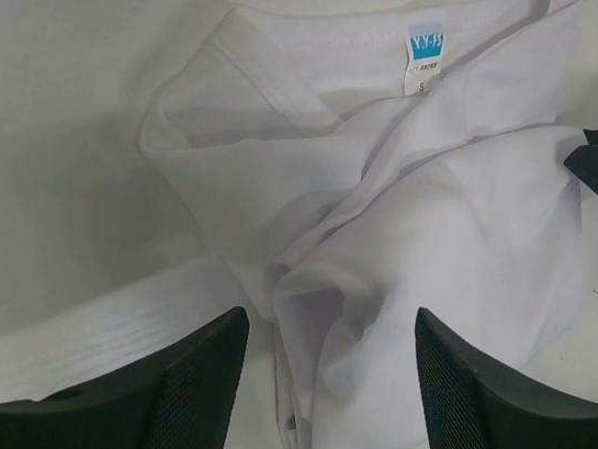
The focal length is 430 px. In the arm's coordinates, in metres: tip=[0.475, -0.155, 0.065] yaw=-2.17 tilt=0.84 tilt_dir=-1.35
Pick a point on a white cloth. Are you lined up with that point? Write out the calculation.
White cloth: at (359, 203)
Going straight down, the gripper lands at: (300, 299)
Gap right in the picture ≈ 0.035 m
Gap up in the picture ≈ 0.031 m
Picture right, in the arm's axes = (cos(yaw), sin(yaw)) = (cos(-2.17), sin(-2.17)) = (-0.564, -0.826)
Picture up, in the arm's axes = (-sin(yaw), cos(yaw)) = (0.826, -0.564)
Move = gap right · picture right + gap up · picture up = 0.035 · (-0.564, -0.826) + 0.031 · (0.826, -0.564) = (0.006, -0.046) m
Target = tip + move = (0.475, -0.155) + (0.006, -0.046) = (0.481, -0.201) m
Length of the move = √(0.006² + (-0.046)²) = 0.046 m
Lined up (within 0.02 m)? 0.046 ≥ 0.02, so no
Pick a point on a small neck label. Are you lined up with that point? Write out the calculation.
Small neck label: at (425, 41)
Going straight down, the gripper lands at: (300, 299)
Gap right in the picture ≈ 0.087 m
Gap up in the picture ≈ 0.101 m
Picture right, in the arm's axes = (cos(yaw), sin(yaw)) = (cos(-2.17), sin(-2.17)) = (-0.564, -0.826)
Picture up, in the arm's axes = (-sin(yaw), cos(yaw)) = (0.826, -0.564)
Move = gap right · picture right + gap up · picture up = 0.087 · (-0.564, -0.826) + 0.101 · (0.826, -0.564) = (0.034, -0.129) m
Target = tip + move = (0.475, -0.155) + (0.034, -0.129) = (0.509, -0.284) m
Length of the move = √(0.034² + (-0.129)²) = 0.133 m
Lined up (within 0.02 m)? 0.133 ≥ 0.02, so no
